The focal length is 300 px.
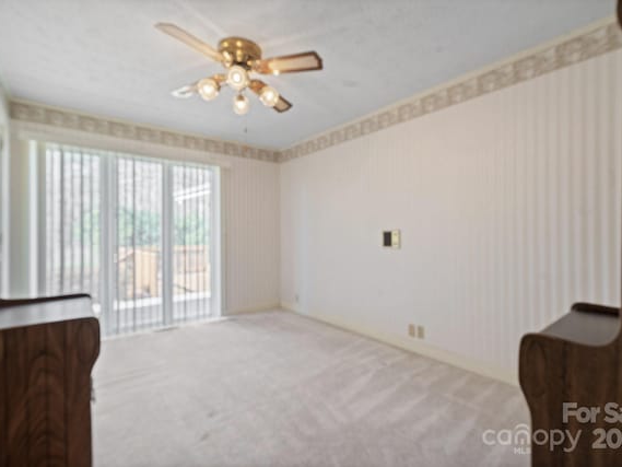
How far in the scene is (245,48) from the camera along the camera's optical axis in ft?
7.21

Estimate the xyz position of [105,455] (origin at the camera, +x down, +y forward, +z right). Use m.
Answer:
(1.29, 1.82, -1.18)

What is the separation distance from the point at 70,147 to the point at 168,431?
337cm

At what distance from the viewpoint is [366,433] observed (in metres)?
1.91

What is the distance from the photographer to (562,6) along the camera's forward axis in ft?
6.08

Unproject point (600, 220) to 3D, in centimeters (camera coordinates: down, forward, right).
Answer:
(-9, 201, 202)

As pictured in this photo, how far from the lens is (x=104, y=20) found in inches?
81.7

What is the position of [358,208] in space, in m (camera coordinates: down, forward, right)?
(-0.33, 3.89, 0.62)

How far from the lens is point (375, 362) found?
9.70 ft

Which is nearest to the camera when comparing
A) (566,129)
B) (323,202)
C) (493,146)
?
(566,129)

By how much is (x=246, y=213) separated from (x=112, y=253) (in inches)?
73.0

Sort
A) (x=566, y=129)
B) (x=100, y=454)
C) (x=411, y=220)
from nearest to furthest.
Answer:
(x=100, y=454) → (x=566, y=129) → (x=411, y=220)

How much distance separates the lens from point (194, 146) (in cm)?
446

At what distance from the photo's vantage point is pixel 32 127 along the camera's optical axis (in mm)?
3423

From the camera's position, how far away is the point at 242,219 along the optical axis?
489 centimetres

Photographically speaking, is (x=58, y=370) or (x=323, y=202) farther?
(x=323, y=202)

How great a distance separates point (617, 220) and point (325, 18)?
2.37 metres

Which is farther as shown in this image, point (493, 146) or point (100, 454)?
point (493, 146)

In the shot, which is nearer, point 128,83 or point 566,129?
point 566,129

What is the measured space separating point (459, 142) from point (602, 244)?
138 cm

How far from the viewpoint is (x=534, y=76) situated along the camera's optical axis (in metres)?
2.32

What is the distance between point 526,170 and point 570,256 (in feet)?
2.43

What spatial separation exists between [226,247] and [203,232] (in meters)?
0.40
